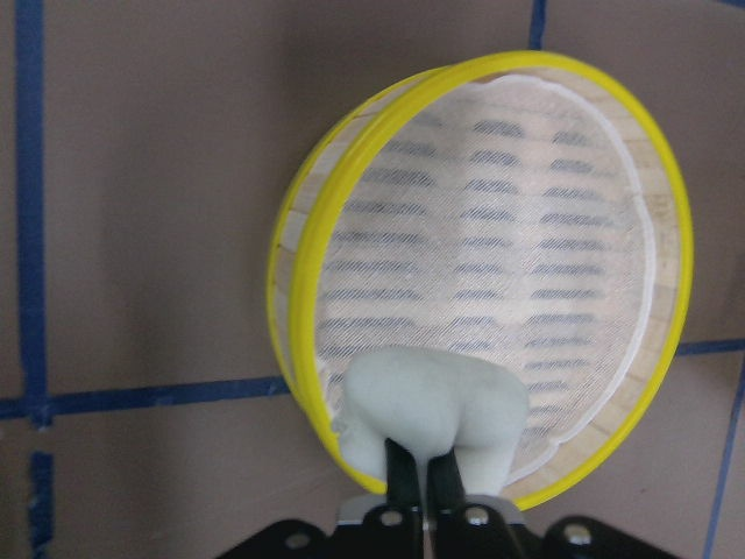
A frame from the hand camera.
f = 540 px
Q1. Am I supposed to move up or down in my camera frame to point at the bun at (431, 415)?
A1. up

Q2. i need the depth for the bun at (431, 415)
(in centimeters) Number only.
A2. 14.4

